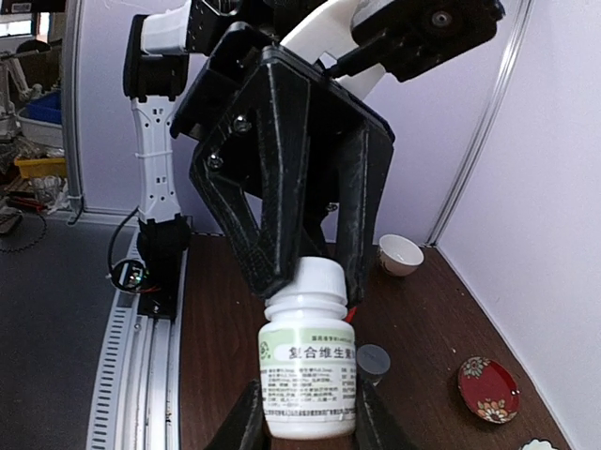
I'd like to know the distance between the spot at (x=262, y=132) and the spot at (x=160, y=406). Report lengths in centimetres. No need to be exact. approximately 43 centimeters
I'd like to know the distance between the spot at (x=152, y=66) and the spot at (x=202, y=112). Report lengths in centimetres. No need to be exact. approximately 35 centimeters
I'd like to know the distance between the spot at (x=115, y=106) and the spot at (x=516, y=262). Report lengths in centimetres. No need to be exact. approximately 98 centimeters
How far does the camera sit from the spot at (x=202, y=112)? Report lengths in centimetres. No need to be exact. approximately 13 centimeters
